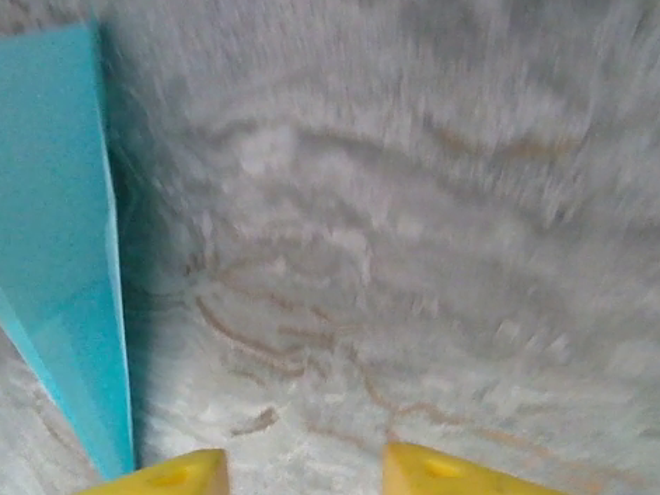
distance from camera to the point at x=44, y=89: 8.1in.
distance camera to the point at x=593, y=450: 5.0in.
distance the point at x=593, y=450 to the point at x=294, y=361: 3.4in.
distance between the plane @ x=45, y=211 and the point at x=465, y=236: 6.2in.
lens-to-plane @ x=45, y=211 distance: 8.1in.
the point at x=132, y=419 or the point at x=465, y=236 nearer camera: The point at x=465, y=236.
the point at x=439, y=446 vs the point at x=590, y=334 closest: The point at x=590, y=334.
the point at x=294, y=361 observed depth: 6.9in.
